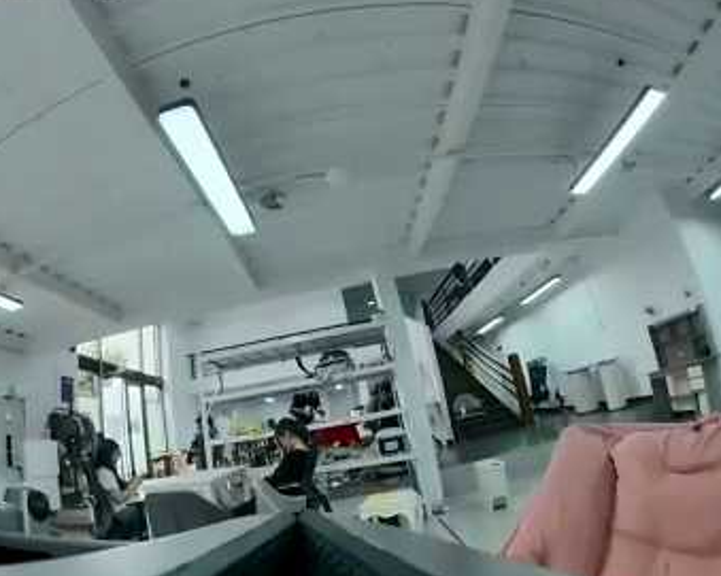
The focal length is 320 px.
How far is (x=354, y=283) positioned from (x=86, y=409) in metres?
4.29

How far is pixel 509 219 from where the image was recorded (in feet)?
12.72

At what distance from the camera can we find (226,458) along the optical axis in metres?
2.56

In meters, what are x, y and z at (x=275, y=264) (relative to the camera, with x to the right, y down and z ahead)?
(-0.957, -0.285, 3.606)

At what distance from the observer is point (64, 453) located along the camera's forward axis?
2901 mm

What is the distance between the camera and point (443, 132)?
2422 millimetres

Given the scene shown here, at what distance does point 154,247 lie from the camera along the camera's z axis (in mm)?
2607

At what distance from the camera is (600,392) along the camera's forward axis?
411.1 centimetres

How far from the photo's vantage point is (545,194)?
3.47 meters

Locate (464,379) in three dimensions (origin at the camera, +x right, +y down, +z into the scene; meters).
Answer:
(1.709, 1.415, 5.007)

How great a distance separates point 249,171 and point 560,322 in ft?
16.29

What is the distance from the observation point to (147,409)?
373.3 cm

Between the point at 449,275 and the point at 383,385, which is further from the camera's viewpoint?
the point at 449,275

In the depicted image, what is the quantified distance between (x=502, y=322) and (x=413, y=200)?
3.38m

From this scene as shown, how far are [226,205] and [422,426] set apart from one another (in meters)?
2.58

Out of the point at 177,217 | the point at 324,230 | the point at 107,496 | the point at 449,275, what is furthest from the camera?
the point at 449,275

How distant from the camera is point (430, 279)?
18.562ft

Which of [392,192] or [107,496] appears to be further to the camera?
[392,192]

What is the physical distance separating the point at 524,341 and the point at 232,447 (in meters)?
5.10

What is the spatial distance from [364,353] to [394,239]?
4.449 feet

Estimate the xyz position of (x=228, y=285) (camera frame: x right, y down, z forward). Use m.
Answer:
(-1.534, -0.061, 3.582)

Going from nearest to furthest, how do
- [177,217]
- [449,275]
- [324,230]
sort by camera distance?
[177,217]
[324,230]
[449,275]

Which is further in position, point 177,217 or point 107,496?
point 177,217
